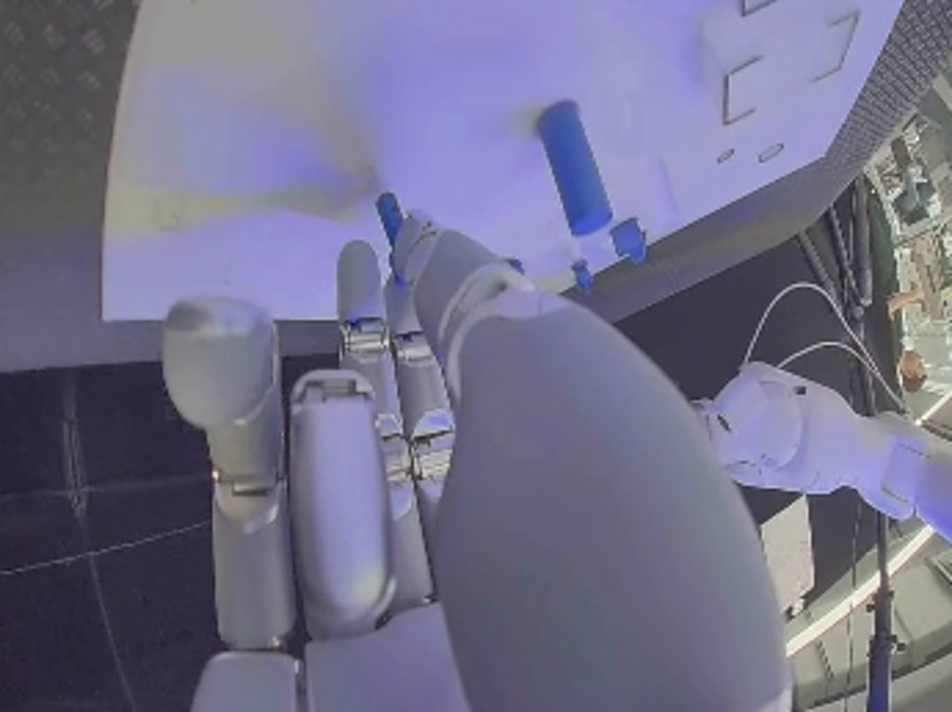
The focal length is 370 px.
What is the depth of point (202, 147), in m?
0.088
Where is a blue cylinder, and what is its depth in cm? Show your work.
Position in the image: (578, 175)
Edges: (553, 105), (594, 231)
Size in pixels = √((594 - 553)² + (231 - 105)²) = 133 px
True size ≈ 4.2 cm
Depth = focal length · true size / size in pixels = 370 · 4.2 / 133 = 11.7 cm
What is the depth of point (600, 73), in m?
0.124
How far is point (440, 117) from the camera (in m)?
0.122
